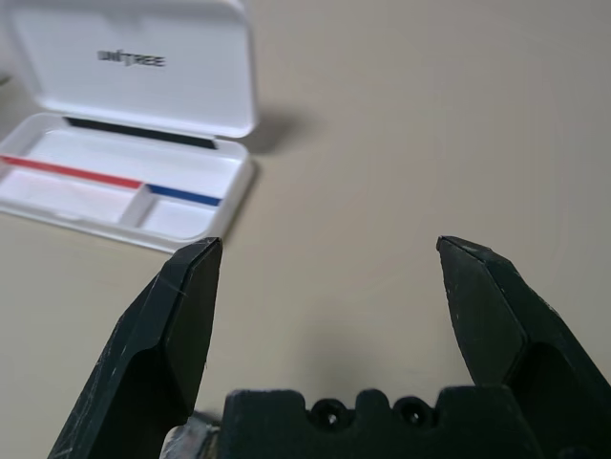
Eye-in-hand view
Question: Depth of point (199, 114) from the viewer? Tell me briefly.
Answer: Depth: 27.3 cm.

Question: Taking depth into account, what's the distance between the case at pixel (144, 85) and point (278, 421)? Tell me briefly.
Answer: It comes to 27.6 cm.

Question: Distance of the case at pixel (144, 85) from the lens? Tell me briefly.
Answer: 27.3 cm from the camera.

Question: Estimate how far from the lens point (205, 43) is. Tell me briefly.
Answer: Somewhere near 23.9 cm.

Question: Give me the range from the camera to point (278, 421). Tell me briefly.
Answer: The camera is 5.8 cm from point (278, 421).

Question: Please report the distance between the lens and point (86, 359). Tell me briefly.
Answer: About 19.6 cm from the camera.

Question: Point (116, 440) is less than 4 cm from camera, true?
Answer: no

